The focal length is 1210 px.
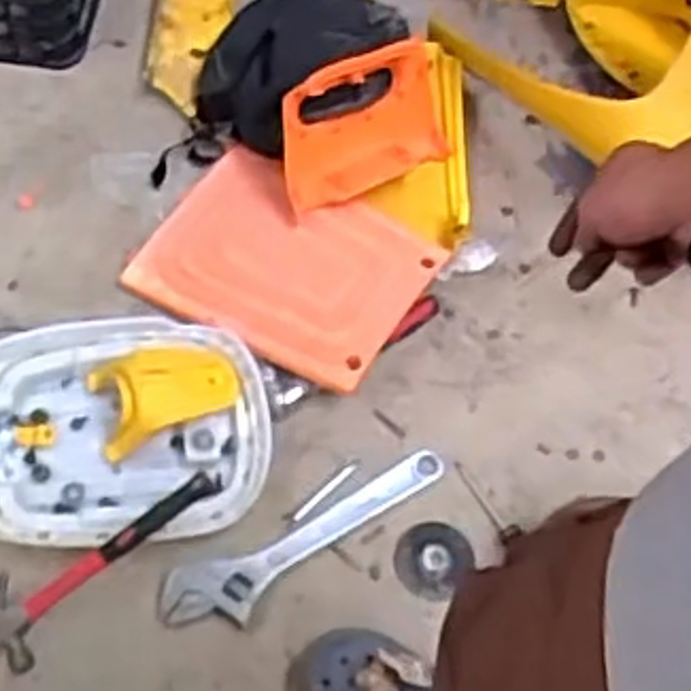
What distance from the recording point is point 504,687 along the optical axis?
0.729 m

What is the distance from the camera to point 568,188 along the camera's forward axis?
1593 mm

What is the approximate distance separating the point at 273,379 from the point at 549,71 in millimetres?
612

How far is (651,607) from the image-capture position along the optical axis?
52.5 cm

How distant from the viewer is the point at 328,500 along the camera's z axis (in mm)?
1359

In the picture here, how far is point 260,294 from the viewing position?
1.427 meters

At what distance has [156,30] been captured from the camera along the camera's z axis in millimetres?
1634

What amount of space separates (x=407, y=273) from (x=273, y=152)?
0.233m

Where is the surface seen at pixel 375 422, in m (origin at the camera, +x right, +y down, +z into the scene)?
(0.034, 0.088, 1.404)

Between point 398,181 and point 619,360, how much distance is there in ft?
1.152

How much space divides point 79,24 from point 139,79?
0.119m

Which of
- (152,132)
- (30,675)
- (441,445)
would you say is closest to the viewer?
(30,675)

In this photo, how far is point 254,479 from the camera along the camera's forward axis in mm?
1356

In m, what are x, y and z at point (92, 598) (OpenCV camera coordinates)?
(-0.265, 0.264, 1.272)

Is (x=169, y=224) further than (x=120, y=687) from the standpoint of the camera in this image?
Yes

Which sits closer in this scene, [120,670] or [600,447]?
[120,670]

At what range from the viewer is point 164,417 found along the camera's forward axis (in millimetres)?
1331

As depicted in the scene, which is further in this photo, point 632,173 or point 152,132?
point 152,132

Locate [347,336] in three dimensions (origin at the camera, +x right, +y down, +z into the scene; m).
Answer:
(0.002, -0.010, 1.402)

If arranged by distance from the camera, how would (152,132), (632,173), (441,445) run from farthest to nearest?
(152,132), (441,445), (632,173)

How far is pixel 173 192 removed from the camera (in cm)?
153.4

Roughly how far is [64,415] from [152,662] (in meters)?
0.294

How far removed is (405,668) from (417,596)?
0.351ft
